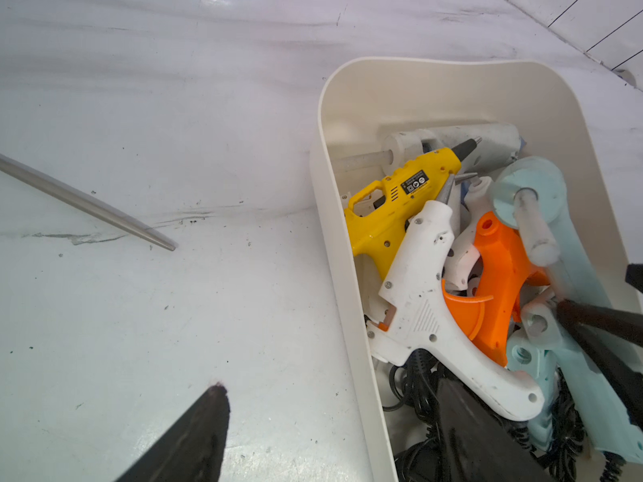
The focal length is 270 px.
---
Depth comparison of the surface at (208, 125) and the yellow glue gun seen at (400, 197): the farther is the surface at (208, 125).
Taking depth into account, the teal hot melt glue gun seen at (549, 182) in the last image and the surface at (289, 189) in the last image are 7.3 inches apart.
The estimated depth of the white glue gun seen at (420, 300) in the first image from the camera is 6.7 inches.
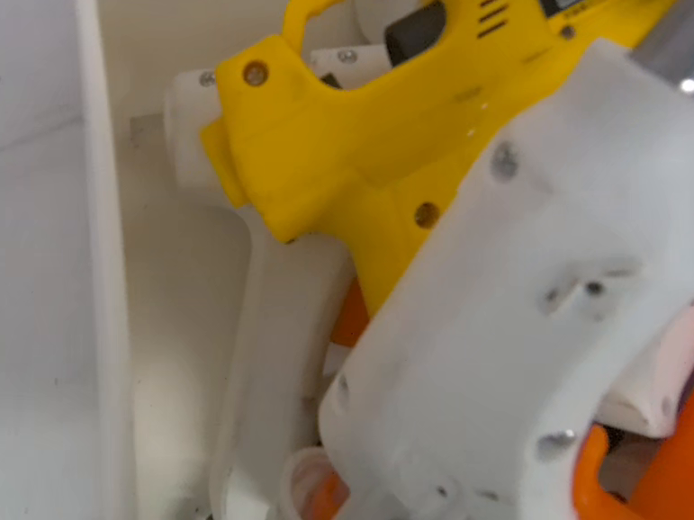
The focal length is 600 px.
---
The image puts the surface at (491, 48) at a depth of 4.3 inches.
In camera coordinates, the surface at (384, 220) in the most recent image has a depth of 4.3 inches.
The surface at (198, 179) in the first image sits 8.8 inches from the camera.
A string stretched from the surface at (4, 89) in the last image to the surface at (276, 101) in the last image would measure 2.8 inches.
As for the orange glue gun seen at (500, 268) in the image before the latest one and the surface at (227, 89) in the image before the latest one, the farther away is the surface at (227, 89) in the image before the latest one.
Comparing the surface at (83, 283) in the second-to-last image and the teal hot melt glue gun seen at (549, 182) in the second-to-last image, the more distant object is the surface at (83, 283) in the second-to-last image.
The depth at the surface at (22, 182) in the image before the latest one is 7.6 inches.
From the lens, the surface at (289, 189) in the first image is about 9.5 inches away.
